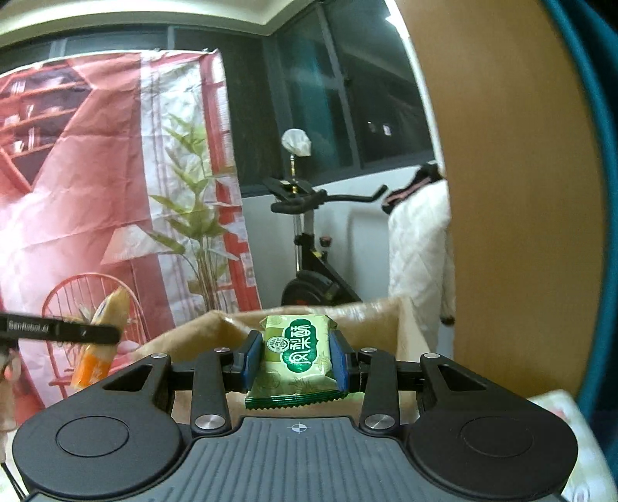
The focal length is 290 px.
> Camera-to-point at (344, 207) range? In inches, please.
Seen from the camera, the point at (344, 207) lies at a depth of 59.2 inches.
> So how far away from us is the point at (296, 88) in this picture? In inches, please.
The point at (296, 88) lies at roughly 68.0 inches from the camera.
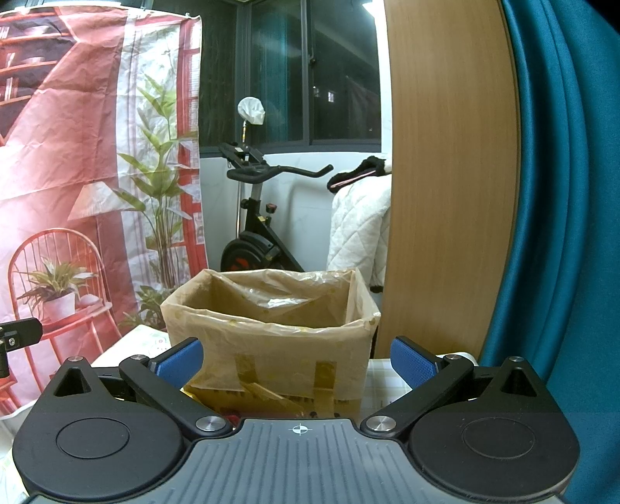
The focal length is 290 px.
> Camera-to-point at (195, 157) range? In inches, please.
Seen from the camera, the point at (195, 157) lies at a depth of 46.1 inches.
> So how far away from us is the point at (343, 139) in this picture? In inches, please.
The point at (343, 139) lies at roughly 58.8 inches from the camera.
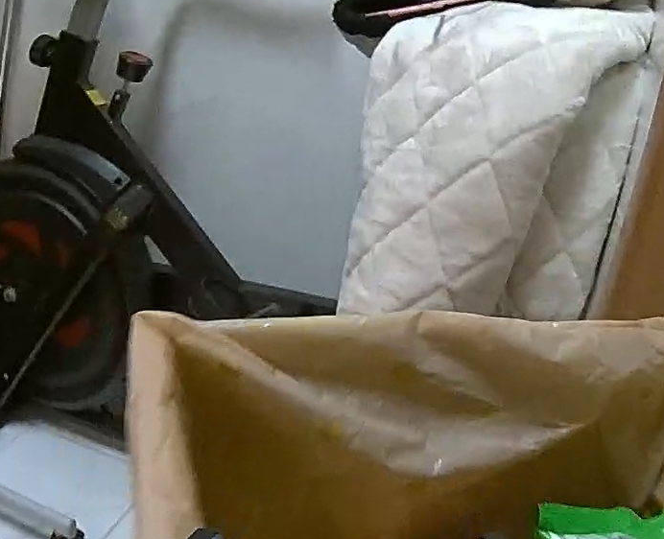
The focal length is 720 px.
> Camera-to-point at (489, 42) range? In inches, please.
Seen from the camera, the point at (489, 42) lies at a depth of 30.3 inches.
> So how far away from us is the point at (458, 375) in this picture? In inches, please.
The point at (458, 375) lies at roughly 13.3 inches from the camera.
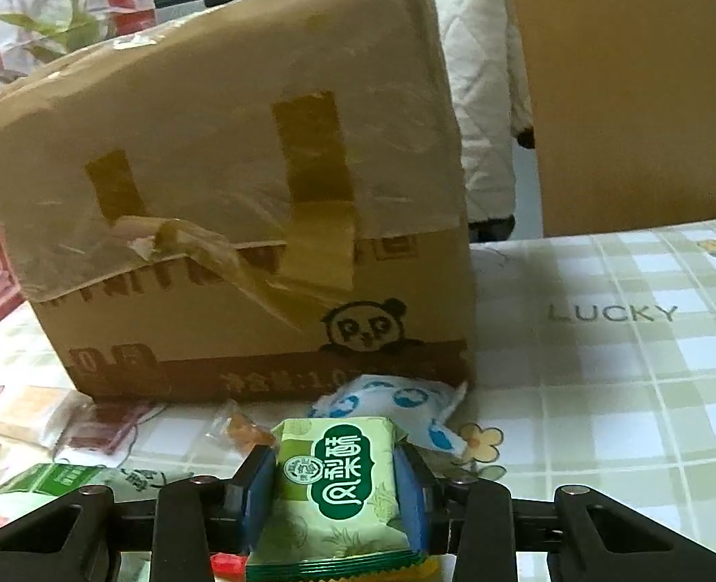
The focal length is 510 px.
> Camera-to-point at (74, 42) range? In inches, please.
Seen from the camera, the point at (74, 42) lies at a depth of 36.3 inches.
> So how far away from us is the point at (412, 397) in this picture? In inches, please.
The point at (412, 397) lies at roughly 9.3 inches from the camera.
